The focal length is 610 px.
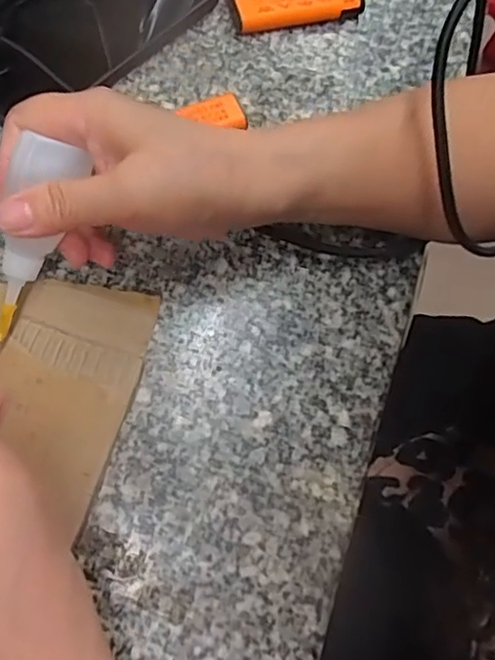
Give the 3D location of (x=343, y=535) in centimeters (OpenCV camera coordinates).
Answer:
(3.8, 8.7, 29.6)

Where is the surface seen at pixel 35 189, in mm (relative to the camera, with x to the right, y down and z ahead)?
(-87, -57, 231)

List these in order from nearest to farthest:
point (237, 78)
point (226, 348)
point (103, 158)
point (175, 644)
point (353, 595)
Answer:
1. point (103, 158)
2. point (175, 644)
3. point (226, 348)
4. point (237, 78)
5. point (353, 595)

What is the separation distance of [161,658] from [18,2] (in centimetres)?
35.3

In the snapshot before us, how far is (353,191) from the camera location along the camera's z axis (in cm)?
28.1

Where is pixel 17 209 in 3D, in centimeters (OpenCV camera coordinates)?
(-9.3, -4.9, 22.8)

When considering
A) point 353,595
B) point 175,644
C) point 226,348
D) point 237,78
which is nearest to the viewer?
point 175,644

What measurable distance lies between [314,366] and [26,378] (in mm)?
139

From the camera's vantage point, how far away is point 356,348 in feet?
1.051

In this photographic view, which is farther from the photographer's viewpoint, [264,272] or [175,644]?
[264,272]

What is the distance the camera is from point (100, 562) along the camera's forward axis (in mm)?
272

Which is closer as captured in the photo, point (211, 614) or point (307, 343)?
point (211, 614)

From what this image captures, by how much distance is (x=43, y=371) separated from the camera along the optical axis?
0.277m

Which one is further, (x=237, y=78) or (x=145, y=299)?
(x=237, y=78)

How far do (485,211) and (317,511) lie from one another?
0.165 meters

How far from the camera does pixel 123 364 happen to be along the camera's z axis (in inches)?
11.31

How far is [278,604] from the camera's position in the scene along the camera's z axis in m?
0.284

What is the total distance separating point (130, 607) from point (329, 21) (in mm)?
340

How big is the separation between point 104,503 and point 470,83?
271 mm

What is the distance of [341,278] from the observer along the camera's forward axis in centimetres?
32.8

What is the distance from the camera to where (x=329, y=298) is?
324 mm

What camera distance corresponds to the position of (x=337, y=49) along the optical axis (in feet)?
1.208

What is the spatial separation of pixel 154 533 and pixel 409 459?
21.5cm
